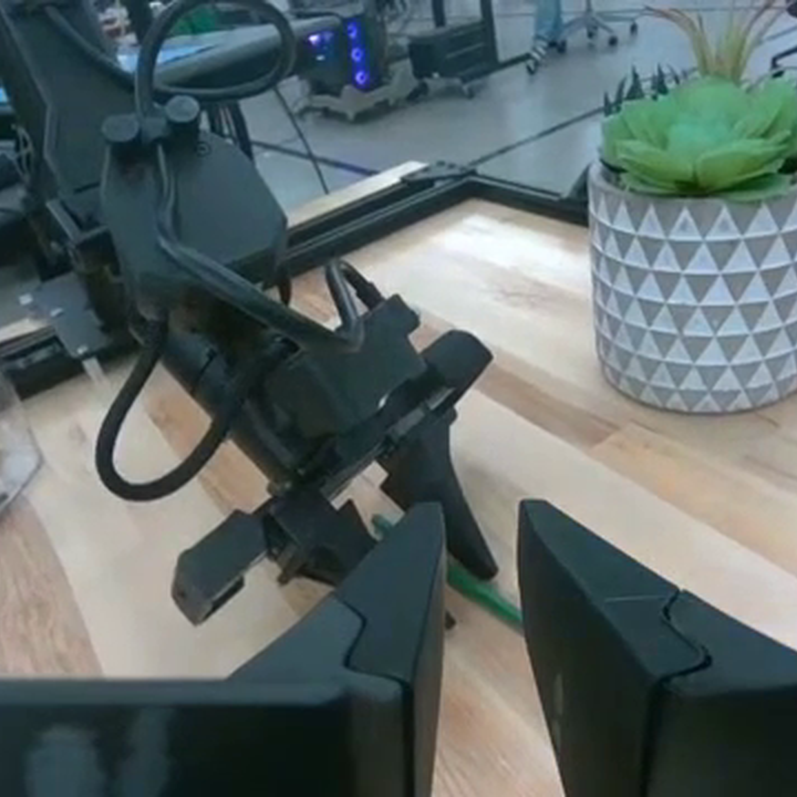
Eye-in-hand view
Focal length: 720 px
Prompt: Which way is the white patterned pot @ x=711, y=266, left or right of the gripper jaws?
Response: Right

